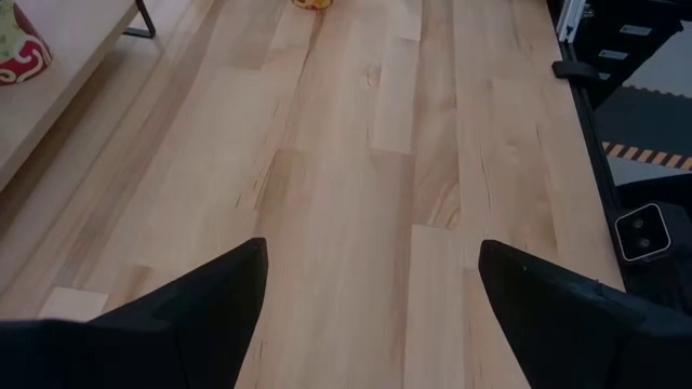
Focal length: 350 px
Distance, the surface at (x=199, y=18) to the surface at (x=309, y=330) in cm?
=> Roughly 40.3 centimetres.
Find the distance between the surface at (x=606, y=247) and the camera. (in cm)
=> Roughly 33.5 centimetres.
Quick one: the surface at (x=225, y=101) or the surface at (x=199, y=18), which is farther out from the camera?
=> The surface at (x=199, y=18).
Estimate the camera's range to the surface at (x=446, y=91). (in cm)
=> Roughly 41.9 centimetres.
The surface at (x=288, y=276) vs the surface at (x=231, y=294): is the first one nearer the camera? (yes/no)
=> No.
